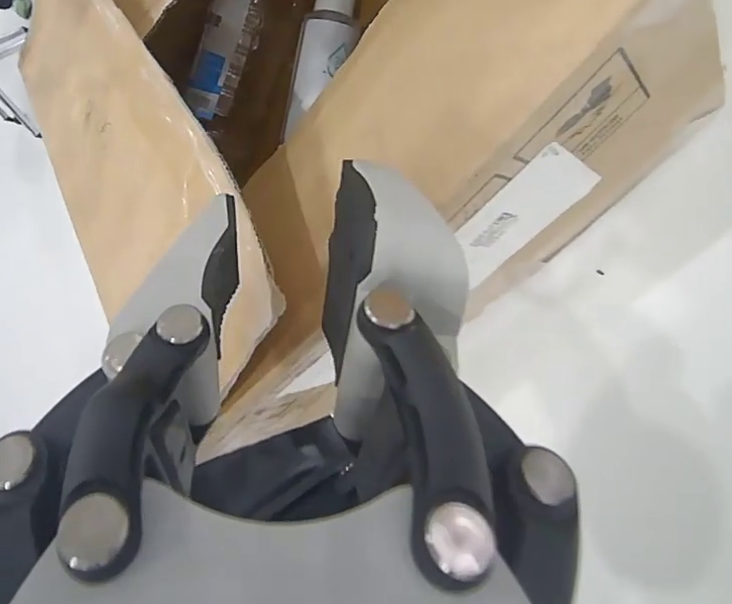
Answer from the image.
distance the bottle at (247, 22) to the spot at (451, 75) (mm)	219
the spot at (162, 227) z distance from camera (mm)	183
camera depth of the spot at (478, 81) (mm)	127
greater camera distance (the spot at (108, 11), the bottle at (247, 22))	bottle at (247, 22)
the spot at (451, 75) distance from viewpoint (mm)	135
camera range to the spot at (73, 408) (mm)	74
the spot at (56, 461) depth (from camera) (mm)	69
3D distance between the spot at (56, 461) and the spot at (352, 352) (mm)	49
